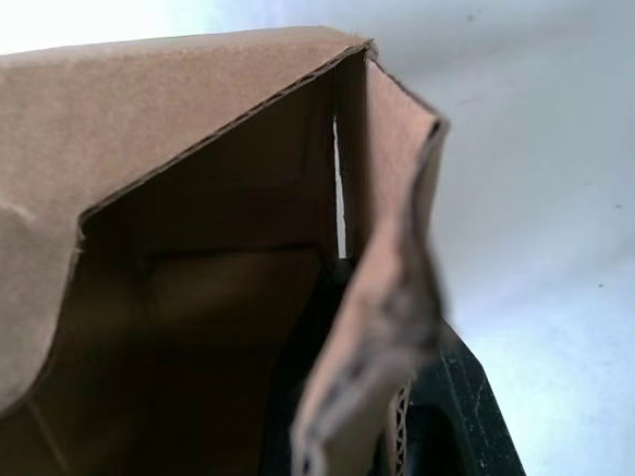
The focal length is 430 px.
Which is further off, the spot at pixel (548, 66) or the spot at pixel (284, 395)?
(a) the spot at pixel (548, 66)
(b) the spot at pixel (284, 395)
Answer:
a
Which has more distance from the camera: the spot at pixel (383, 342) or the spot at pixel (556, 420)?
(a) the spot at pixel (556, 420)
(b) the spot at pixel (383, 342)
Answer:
a
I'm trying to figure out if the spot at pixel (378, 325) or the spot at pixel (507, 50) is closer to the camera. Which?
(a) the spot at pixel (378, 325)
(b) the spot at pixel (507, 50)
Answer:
a
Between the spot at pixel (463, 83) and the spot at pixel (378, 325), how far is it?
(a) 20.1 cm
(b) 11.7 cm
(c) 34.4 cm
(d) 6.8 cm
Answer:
b
